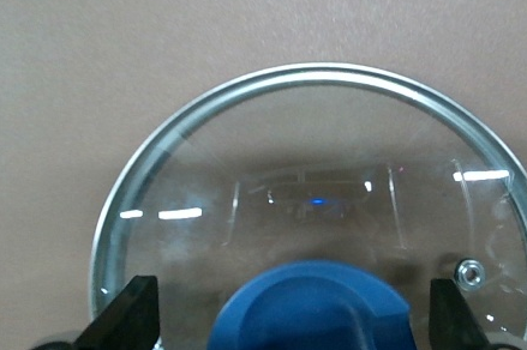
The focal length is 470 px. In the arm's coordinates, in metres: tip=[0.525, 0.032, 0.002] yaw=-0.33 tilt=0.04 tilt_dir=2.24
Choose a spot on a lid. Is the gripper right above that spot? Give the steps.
Lid: at (347, 163)
Spot straight below the gripper: (296, 287)
Error right in the picture ≈ 0.018 m
Error up in the picture ≈ 0.042 m
Picture right, in the arm's axes = (cos(yaw), sin(yaw)) = (cos(-0.33), sin(-0.33)) = (0.946, -0.324)
Picture up, in the arm's axes = (-sin(yaw), cos(yaw)) = (0.324, 0.946)
Move = error right × picture right + error up × picture up = 0.018 × (0.946, -0.324) + 0.042 × (0.324, 0.946) = (0.031, 0.034) m
Goal = tip + move = (0.525, 0.032) + (0.031, 0.034) = (0.556, 0.066) m
Distance to move = √(0.031² + 0.034²) = 0.046 m
Lined up (within 0.02 m)? 0.046 ≥ 0.02, so no
